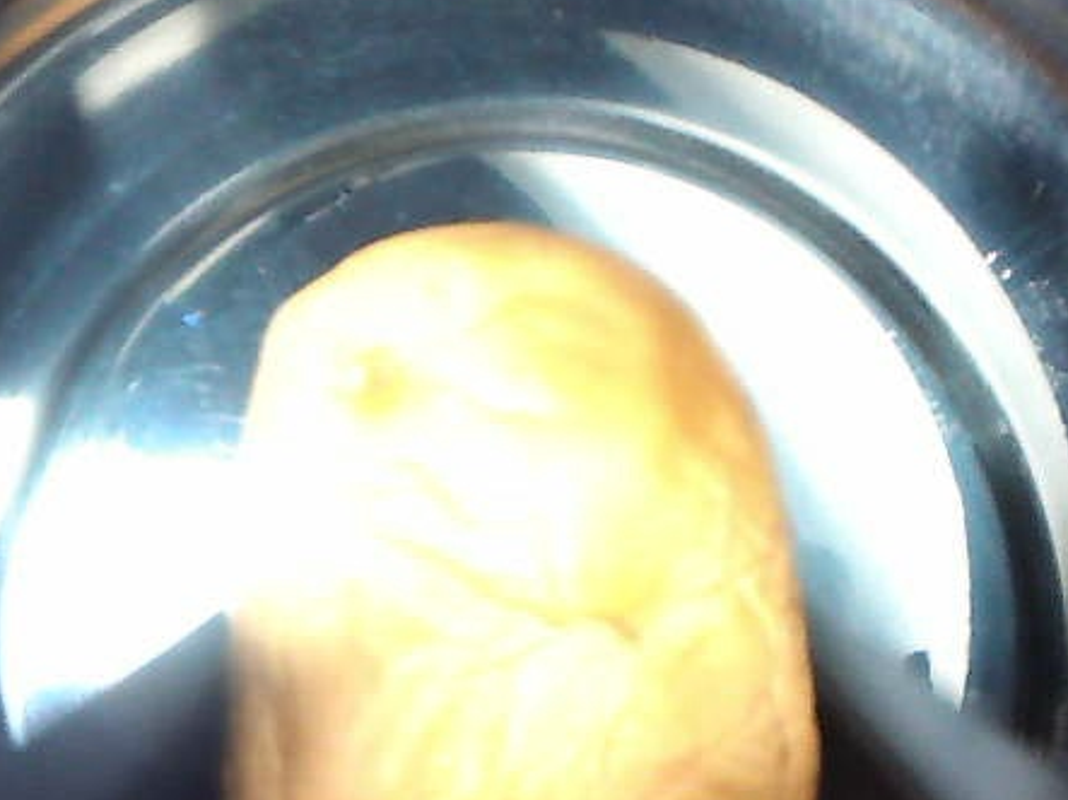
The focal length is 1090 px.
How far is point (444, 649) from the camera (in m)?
0.081
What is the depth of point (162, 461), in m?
0.142
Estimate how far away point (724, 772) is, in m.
0.081
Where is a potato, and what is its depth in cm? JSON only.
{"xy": [524, 702], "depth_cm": 7.9}
